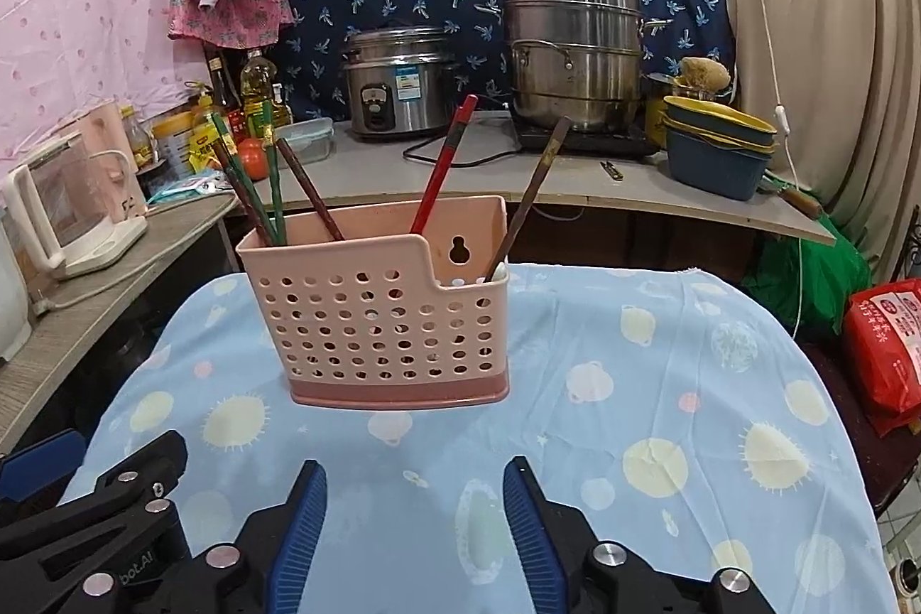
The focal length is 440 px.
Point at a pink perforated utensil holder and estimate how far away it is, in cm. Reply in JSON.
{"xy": [382, 319], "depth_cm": 29.9}
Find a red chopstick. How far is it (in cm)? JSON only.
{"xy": [465, 111], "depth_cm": 25.2}
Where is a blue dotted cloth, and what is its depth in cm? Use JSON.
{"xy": [662, 406], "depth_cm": 31.0}
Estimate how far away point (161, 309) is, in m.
0.683
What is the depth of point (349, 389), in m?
0.348
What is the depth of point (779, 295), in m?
0.661
